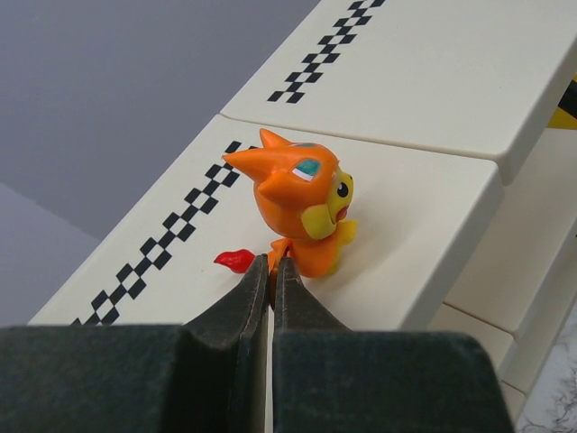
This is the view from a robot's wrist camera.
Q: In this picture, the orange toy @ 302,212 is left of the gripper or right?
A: right
